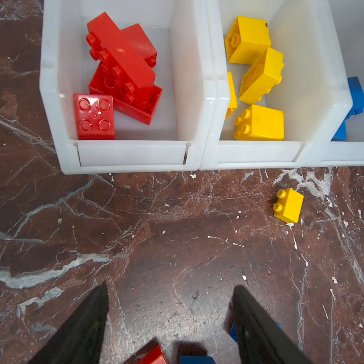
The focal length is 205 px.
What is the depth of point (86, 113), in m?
0.175
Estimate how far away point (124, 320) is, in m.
0.186
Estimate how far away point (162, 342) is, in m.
0.190
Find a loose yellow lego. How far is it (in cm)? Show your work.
Location: (288, 205)
Endpoints: (275, 202), (301, 209)
Apparent size = sqrt((301 - 275)^2 + (209 - 202)^2) = 27 px
True size ≈ 2.8 cm
Depth = focal length * true size / apparent size = 205 * 2.8 / 27 = 21.3 cm
